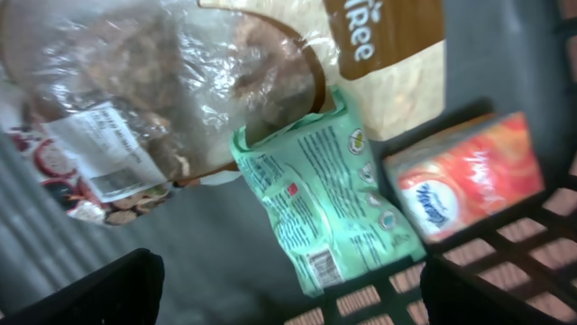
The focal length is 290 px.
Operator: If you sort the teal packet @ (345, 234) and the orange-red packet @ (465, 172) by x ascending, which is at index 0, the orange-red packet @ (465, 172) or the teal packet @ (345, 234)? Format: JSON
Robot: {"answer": "the teal packet"}
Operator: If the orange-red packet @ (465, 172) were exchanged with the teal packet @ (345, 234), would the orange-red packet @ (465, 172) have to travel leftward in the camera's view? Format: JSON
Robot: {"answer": "yes"}
